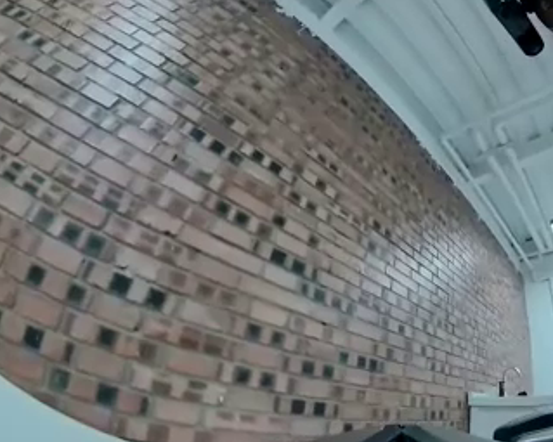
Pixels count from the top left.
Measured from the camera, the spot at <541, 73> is 120.1 cm away.
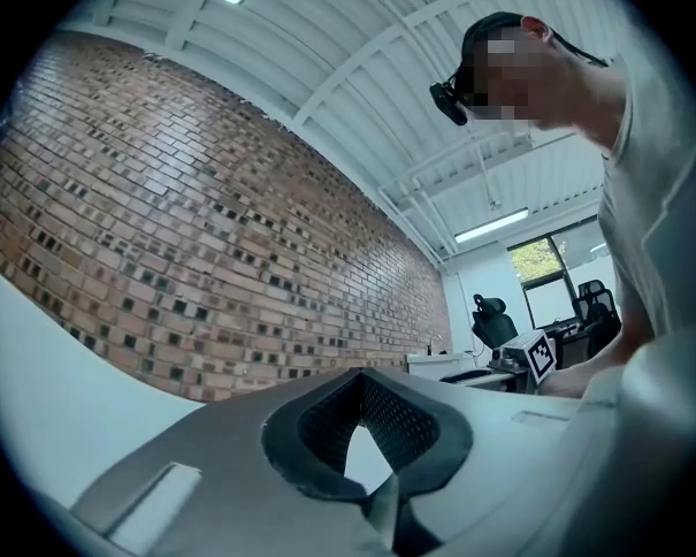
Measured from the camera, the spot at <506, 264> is 248.0 cm away.
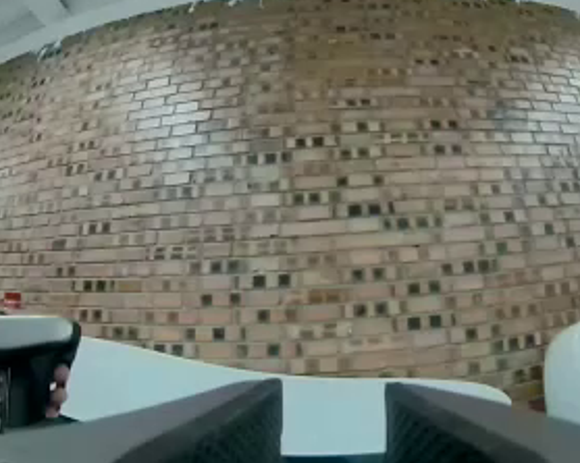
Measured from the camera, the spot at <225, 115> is 130.3 cm away.
